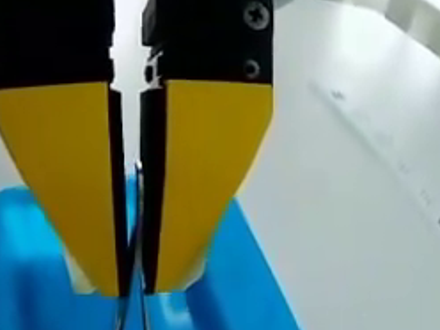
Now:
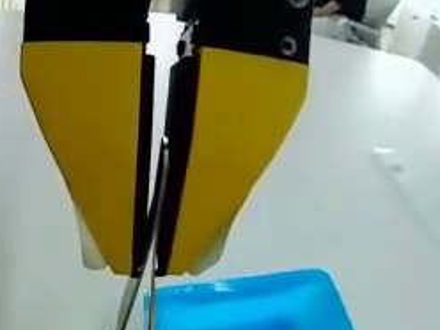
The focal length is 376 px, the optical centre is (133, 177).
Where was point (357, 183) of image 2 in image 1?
[288, 109]
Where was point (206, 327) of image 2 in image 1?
hidden
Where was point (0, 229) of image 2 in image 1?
out of view
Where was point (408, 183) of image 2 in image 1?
[352, 111]
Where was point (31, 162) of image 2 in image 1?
out of view
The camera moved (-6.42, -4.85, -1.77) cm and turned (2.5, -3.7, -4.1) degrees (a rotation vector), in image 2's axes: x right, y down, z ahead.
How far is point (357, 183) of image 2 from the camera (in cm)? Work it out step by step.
Same point in image 1: (288, 109)
Lens distortion: too large to triangulate
Depth ~ 36.8 cm
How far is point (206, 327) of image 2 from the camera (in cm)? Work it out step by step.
Same point in image 1: hidden, so can't triangulate
Depth ~ 22.3 cm
